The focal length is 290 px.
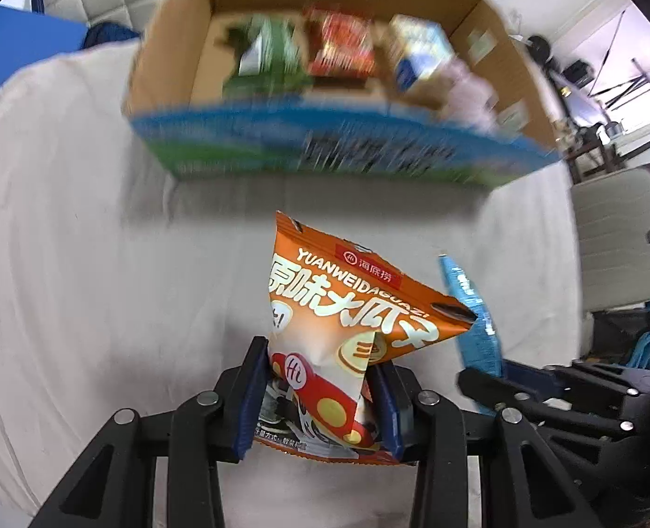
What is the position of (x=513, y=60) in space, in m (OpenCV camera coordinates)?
(0.226, -0.241, 0.221)

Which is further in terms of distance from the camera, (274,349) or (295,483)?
(295,483)

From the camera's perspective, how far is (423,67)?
0.247m

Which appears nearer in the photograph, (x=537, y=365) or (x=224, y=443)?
(x=224, y=443)

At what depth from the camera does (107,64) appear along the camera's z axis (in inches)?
9.10

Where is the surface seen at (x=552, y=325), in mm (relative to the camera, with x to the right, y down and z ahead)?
(341, 89, 325)

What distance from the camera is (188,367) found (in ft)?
0.760

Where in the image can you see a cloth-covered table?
(56, 278)

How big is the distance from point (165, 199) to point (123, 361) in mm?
164

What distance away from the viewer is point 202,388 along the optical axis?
23.2 cm

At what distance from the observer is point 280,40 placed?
0.744ft

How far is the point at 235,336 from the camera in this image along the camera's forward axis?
0.802 feet

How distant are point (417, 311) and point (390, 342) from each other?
0.014m

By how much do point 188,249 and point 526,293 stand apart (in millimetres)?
405

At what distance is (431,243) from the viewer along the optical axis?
29.4cm

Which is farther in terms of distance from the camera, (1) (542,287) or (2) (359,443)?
(1) (542,287)

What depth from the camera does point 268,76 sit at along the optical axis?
23.2 cm

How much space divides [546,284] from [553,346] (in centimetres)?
9.9
